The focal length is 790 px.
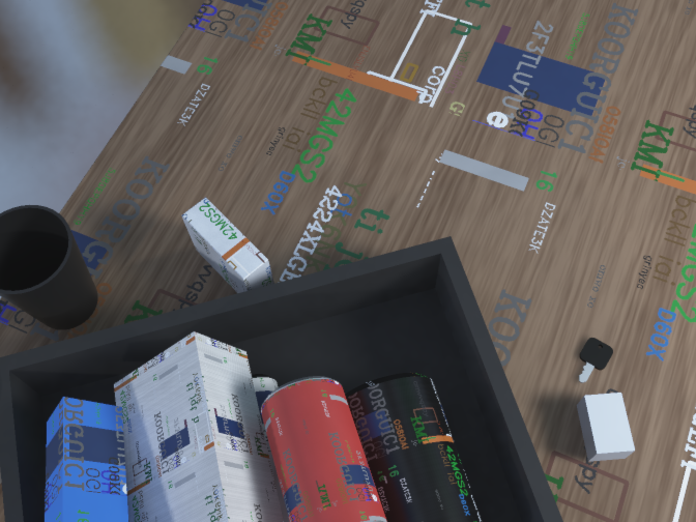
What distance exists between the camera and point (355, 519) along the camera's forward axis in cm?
53.4

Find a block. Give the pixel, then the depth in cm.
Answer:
[605, 427], 66.0 cm

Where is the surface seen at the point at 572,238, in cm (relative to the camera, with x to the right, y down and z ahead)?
(21.9, -2.2, 77.3)

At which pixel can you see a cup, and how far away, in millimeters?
(30, 260), 728 millimeters

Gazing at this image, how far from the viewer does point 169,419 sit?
0.597m

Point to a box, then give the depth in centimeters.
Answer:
(227, 248), 70.1 centimeters

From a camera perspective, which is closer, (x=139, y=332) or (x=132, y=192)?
(x=139, y=332)

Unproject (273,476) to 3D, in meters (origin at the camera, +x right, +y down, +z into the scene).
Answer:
(-0.058, 0.170, 0.624)

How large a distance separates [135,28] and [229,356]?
135.4cm

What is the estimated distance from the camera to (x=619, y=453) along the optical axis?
65.5cm

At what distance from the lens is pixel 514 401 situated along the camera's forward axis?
625mm

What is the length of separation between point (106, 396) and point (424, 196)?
0.359m

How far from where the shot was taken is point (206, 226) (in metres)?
0.711

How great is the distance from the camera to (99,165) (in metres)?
0.827

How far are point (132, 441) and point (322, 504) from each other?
16.8cm

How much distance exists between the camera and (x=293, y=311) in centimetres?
70.5

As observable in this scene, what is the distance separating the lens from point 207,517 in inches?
21.40

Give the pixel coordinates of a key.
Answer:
[593, 357]

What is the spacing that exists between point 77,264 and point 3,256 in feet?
0.243

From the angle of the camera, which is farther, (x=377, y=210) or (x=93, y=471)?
(x=377, y=210)

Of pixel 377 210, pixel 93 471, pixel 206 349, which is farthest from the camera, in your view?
pixel 377 210
